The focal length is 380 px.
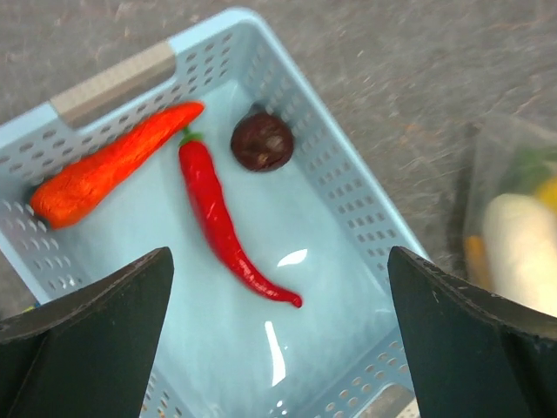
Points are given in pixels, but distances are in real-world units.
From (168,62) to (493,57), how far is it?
35.8 centimetres

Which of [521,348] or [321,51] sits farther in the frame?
[321,51]

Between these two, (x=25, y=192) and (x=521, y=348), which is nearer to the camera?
(x=521, y=348)

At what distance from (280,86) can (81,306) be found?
22.7 cm

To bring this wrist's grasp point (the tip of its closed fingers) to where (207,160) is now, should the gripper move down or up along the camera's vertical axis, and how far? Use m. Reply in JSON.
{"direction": "up", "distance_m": 0.056}

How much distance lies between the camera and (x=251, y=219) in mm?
321

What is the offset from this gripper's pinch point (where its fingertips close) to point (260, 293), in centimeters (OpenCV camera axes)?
(-1.5, 4.8, 15.0)

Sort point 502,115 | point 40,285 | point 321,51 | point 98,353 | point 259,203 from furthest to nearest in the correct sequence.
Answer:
1. point 502,115
2. point 321,51
3. point 259,203
4. point 40,285
5. point 98,353

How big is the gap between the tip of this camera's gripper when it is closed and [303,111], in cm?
15.5

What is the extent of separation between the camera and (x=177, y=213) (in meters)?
0.307

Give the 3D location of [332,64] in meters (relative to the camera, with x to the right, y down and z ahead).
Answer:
(0.052, -0.140, 0.362)

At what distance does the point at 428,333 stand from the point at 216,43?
231 mm

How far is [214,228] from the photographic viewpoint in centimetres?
28.5

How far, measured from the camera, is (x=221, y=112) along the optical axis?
32.7cm

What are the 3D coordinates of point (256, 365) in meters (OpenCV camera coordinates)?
(-0.018, 0.127, 0.305)

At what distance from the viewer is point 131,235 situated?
297mm

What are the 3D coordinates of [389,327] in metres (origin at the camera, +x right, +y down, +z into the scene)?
(0.099, 0.106, 0.332)

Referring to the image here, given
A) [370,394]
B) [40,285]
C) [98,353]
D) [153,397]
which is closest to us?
[98,353]

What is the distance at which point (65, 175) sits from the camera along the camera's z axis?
26.2 cm

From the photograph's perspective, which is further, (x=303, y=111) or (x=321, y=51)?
(x=321, y=51)

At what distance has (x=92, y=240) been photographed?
0.290 m

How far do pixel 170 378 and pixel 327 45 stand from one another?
0.325 metres

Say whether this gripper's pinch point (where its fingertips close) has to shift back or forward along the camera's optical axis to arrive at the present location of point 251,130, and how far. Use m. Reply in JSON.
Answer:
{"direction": "forward", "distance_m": 0.137}

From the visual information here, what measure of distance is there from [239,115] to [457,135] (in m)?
0.225

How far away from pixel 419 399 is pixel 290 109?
22.2 cm

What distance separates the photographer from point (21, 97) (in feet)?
0.966

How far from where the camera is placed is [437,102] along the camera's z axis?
1.262 ft
